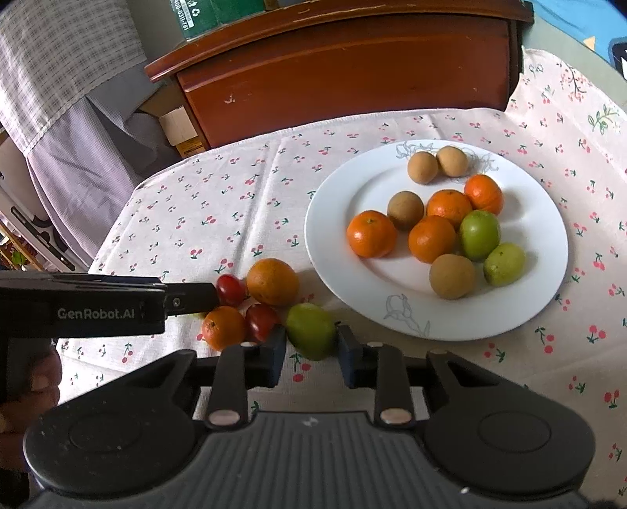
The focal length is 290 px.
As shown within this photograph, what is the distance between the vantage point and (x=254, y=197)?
290 mm

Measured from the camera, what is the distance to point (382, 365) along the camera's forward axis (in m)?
0.081

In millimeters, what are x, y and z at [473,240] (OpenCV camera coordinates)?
(100, -14, 159)

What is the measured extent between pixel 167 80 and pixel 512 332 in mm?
809

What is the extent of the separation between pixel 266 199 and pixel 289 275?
12.1 centimetres

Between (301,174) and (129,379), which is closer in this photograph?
(129,379)

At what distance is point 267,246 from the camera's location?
23.8 centimetres

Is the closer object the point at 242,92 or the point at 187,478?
the point at 187,478

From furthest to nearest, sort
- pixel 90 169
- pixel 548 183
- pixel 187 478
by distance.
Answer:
1. pixel 90 169
2. pixel 548 183
3. pixel 187 478

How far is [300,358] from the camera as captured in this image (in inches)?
6.74

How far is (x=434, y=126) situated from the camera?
292 mm

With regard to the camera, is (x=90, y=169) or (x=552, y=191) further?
(x=90, y=169)

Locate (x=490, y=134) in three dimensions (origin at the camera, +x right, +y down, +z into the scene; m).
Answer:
(0.208, -0.148, 0.265)

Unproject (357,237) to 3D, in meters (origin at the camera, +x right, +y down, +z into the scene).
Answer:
(0.031, -0.017, 0.188)

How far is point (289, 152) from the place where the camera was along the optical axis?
1.076 feet

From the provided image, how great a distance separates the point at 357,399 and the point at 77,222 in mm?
674

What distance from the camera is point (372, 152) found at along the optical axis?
0.263m

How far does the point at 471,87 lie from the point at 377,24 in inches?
5.58

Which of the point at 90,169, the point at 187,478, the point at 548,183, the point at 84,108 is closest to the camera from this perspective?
the point at 187,478

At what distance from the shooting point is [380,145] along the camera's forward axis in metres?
0.293

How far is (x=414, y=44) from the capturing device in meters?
0.250

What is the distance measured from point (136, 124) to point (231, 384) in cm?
58.8

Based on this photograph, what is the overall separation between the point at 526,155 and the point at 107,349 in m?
0.460
